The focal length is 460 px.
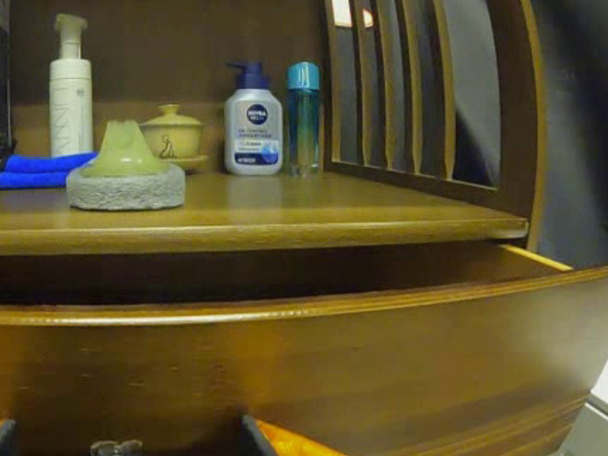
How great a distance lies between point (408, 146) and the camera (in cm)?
44.1

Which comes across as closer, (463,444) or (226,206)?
(463,444)

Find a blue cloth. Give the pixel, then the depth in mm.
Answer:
(38, 170), 335 mm

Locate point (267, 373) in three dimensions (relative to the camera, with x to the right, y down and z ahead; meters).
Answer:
(-0.009, 0.052, 0.139)

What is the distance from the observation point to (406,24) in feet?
1.326

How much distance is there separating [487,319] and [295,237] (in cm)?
10.6

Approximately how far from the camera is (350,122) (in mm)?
566

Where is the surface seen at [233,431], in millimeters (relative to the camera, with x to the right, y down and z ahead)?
(-19, 77, 140)

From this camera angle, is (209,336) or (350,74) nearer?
(209,336)

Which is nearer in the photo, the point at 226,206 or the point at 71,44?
the point at 226,206

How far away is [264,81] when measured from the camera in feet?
1.560

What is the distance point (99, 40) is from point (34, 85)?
10.1cm

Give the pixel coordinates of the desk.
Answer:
(350, 213)

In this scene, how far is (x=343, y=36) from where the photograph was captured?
53.7cm

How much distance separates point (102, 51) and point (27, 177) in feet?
0.808

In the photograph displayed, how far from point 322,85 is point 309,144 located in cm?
14.0

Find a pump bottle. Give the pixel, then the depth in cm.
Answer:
(68, 88), 38.2 cm

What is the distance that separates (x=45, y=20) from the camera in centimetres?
43.8

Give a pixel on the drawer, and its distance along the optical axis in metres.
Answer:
(124, 377), 0.122 metres

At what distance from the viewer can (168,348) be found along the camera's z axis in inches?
4.94

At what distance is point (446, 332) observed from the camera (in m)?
0.164
